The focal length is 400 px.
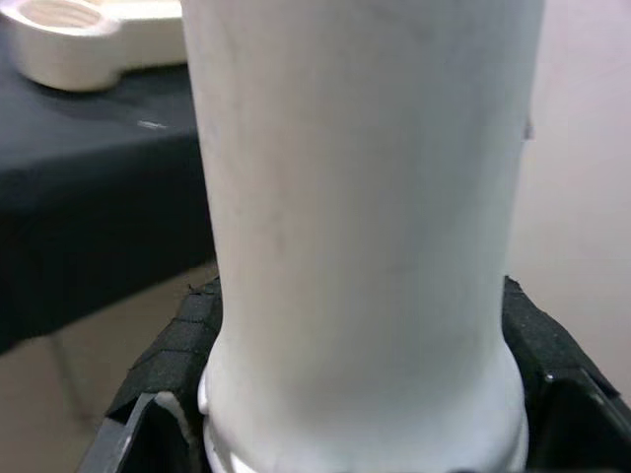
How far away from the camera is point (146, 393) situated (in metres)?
0.061

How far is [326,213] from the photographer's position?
1.91 inches

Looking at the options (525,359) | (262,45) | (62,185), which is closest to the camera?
(262,45)

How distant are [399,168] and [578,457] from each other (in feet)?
0.168

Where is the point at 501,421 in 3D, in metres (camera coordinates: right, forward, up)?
(0.026, 0.058, -0.027)

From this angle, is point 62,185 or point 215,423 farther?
point 62,185

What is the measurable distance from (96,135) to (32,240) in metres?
0.066

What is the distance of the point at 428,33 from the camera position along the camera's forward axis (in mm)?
41

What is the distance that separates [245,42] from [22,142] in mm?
219

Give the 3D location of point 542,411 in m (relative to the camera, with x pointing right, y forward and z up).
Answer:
(0.035, 0.063, -0.028)

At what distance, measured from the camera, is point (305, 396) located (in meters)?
0.054

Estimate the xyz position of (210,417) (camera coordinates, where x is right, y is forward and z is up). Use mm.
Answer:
(-18, 63, -29)

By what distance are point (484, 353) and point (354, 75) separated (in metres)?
0.042

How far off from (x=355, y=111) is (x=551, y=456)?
2.38 inches

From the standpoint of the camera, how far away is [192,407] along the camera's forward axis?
0.063 metres

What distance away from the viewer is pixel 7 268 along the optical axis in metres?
0.202

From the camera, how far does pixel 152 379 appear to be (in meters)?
0.063

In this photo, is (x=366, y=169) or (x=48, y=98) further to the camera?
(x=48, y=98)

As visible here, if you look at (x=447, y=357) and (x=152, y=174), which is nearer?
(x=447, y=357)

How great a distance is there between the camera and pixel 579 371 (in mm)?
61

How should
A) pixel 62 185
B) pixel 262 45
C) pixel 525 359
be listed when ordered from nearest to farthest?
pixel 262 45, pixel 525 359, pixel 62 185

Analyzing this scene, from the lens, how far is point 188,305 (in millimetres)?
76
